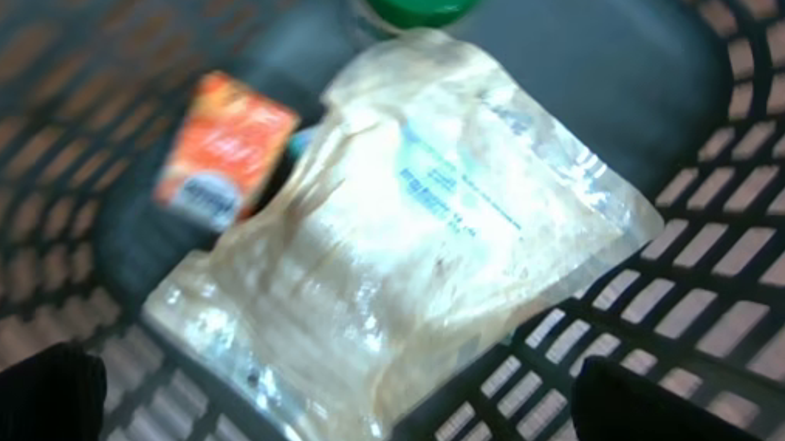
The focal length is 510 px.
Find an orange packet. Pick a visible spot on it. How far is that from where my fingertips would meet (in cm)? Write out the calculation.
Where the fingertips would meet: pixel (330, 375), depth ≈ 9.5 cm
Orange packet: pixel (237, 127), depth ≈ 27.2 cm
Forward = object depth - fingertip depth = 27.2 - 9.5 = 17.7 cm
Right of the fingertips ≈ -5.2 cm
Down from the fingertips ≈ -7.2 cm
Straight-line distance = √(forward² + right² + down²) = √(17.7² + (-5.2)² + (-7.2)²) = 19.8 cm
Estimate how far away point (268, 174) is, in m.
0.276
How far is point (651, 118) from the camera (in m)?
0.302
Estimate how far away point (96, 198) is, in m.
0.279
